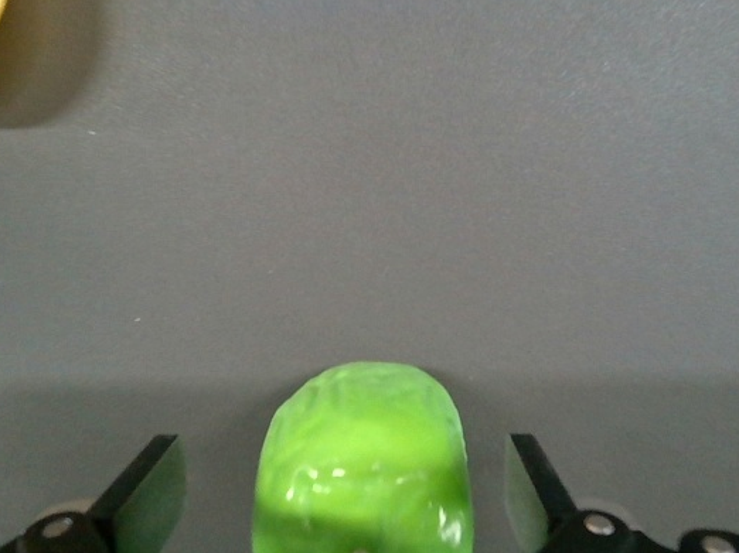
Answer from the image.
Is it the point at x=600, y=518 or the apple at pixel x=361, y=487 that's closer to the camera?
point at x=600, y=518
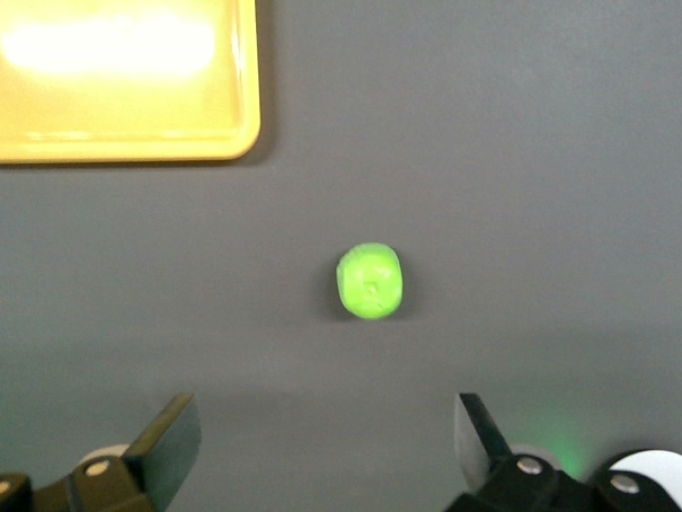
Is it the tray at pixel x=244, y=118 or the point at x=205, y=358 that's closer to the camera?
tray at pixel x=244, y=118
